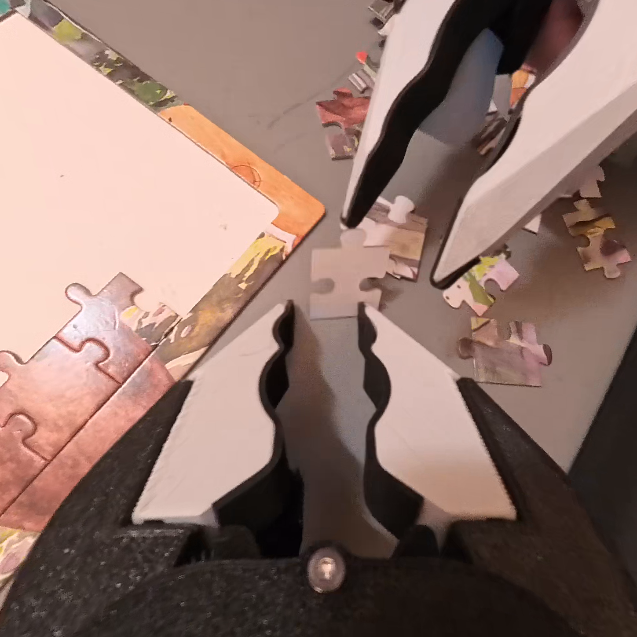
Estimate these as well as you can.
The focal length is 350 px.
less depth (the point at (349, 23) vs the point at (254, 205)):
the point at (254, 205)
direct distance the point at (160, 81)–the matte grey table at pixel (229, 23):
53 mm
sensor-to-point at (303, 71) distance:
197 mm
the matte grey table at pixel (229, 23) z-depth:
199 mm
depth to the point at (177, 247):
158 mm
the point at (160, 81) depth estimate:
182 mm
